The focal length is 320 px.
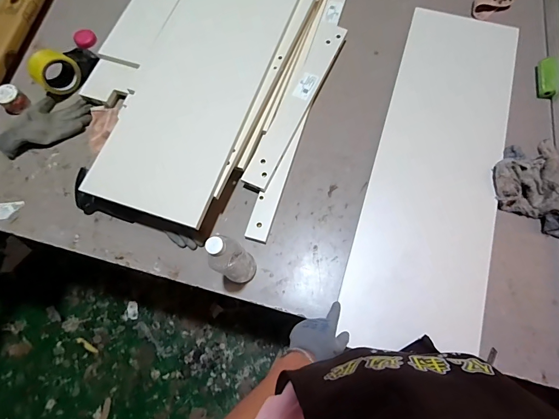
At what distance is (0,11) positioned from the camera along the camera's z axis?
90.3cm

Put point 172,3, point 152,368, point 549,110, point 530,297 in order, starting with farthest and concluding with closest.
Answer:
point 152,368 → point 172,3 → point 549,110 → point 530,297

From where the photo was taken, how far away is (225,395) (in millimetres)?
1322

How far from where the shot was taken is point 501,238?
668mm

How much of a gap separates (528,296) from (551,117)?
18.14 inches

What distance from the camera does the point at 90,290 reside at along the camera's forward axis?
1.50 meters

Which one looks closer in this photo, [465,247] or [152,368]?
[465,247]

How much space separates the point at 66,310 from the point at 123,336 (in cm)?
28.7

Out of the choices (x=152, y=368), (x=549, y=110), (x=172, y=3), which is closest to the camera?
(x=549, y=110)

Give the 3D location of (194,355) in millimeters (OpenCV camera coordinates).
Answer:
(-349, 612, 1380)

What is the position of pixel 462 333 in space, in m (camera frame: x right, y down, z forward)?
(0.367, 0.248, 0.619)

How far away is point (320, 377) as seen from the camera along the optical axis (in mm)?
339

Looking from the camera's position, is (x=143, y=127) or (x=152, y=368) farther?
(x=152, y=368)

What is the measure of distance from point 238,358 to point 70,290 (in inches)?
31.66

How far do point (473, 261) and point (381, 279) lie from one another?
0.668 feet

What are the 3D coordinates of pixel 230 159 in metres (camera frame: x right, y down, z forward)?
(-0.102, -0.107, 0.704)

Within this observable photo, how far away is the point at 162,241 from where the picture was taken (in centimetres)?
74.0

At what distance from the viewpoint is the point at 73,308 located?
148.3 centimetres

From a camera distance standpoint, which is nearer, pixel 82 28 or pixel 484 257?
pixel 484 257

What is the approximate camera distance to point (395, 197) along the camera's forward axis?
0.74m

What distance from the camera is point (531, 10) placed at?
2.953ft

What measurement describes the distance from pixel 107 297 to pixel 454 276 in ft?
4.65

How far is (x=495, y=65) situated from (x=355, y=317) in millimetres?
736
